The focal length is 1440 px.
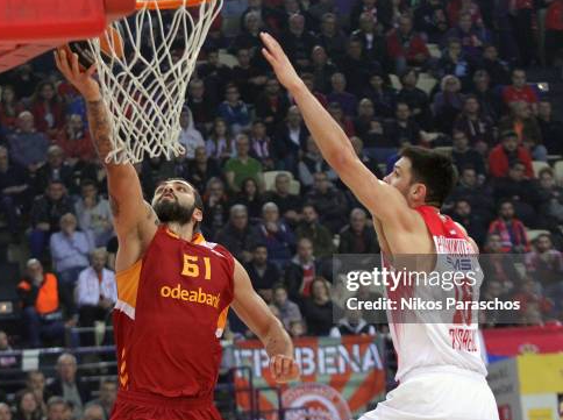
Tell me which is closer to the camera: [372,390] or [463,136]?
[372,390]

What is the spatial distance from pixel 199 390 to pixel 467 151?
38.3ft

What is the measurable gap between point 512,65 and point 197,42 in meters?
14.1

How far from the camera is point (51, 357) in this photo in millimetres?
13928

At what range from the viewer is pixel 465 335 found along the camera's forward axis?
6.43 m

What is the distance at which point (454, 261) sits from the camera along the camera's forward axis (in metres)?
6.52

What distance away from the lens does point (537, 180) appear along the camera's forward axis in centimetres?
1801

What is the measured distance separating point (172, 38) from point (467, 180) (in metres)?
10.0

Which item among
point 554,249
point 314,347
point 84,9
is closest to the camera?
point 84,9

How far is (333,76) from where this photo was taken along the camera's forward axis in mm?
18917

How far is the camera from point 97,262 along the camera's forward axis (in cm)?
1466

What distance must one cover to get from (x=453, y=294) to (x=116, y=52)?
6.67ft

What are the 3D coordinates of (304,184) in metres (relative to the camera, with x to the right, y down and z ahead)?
(0.28, -0.31, 17.50)

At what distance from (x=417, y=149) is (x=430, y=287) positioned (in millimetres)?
651

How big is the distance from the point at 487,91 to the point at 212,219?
5239mm

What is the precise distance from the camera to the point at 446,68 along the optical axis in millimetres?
20008

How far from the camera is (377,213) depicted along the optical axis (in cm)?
630

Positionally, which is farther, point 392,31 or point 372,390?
point 392,31

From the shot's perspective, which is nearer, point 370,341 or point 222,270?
point 222,270

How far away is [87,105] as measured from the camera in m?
6.72

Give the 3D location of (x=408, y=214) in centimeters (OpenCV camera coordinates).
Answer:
(56, 2, 632)

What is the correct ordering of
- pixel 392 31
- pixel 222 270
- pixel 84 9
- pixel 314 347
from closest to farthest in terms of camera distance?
pixel 84 9 < pixel 222 270 < pixel 314 347 < pixel 392 31

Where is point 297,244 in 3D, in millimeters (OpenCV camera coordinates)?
(173, 385, 15880)
